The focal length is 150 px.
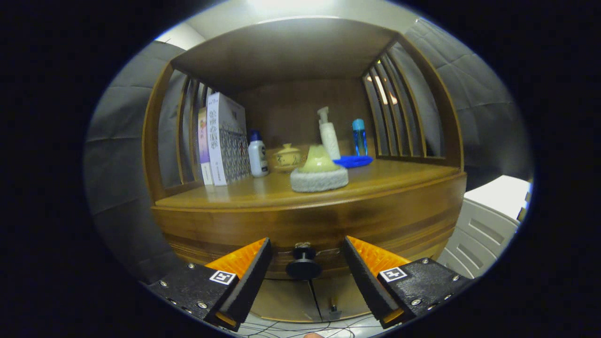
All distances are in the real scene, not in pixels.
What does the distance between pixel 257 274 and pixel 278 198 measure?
0.098 metres

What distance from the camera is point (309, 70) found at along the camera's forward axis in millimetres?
387

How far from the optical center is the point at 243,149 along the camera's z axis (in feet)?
1.359

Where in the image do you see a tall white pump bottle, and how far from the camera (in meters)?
(328, 134), 0.405 meters

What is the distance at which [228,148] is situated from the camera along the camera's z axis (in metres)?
0.324

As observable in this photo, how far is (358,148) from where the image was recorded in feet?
1.351

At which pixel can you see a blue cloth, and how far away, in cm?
(353, 161), 34.4 cm

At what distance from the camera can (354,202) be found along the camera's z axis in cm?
15.2

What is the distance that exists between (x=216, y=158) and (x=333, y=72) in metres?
0.477

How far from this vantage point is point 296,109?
0.476 meters

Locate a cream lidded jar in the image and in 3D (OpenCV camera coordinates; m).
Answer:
(287, 157), at (-0.040, -0.050, 0.377)

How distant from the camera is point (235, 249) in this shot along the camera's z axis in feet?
0.527

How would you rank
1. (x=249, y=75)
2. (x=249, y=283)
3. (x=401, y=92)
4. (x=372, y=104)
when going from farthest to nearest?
(x=372, y=104), (x=249, y=75), (x=401, y=92), (x=249, y=283)

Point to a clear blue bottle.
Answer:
(359, 136)

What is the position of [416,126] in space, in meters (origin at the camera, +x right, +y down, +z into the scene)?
(0.244, -0.122, 0.251)

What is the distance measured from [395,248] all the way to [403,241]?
1.6 cm

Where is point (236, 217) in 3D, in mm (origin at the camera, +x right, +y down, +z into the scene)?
(-77, 55, 159)

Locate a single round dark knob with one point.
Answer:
[304, 265]

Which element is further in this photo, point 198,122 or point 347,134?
point 347,134

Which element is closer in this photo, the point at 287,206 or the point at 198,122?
the point at 287,206

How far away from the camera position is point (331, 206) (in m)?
0.152

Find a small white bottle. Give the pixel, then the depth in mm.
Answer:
(258, 157), 363 mm

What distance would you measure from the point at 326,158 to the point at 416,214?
0.146 meters
